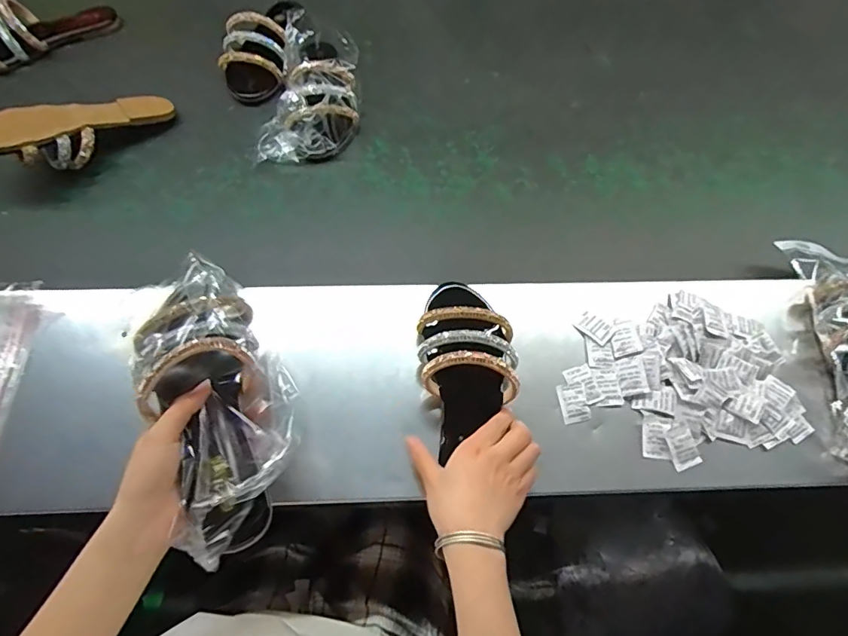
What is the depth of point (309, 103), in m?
0.637
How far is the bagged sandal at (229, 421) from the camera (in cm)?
38.9
